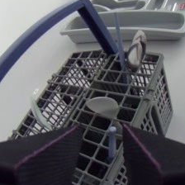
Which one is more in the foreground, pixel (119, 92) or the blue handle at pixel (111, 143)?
The blue handle at pixel (111, 143).
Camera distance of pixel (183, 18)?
0.371m.
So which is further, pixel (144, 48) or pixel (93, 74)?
Pixel (93, 74).
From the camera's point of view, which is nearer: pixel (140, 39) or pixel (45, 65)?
Pixel (140, 39).
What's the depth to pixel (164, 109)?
0.230m.
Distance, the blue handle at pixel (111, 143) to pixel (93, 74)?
0.099m.
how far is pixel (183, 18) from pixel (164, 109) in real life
0.265m.
